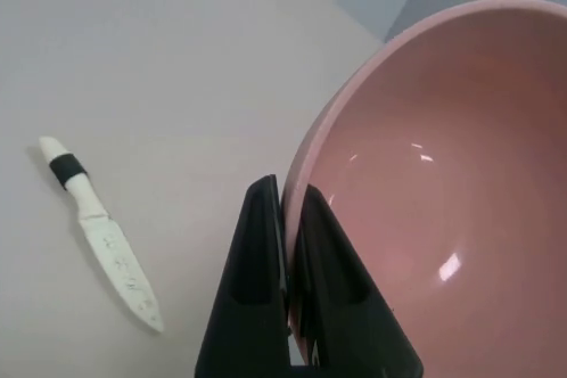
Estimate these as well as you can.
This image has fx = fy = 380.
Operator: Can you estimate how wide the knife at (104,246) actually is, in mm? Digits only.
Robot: 26
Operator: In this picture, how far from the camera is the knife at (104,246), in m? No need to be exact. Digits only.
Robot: 0.30
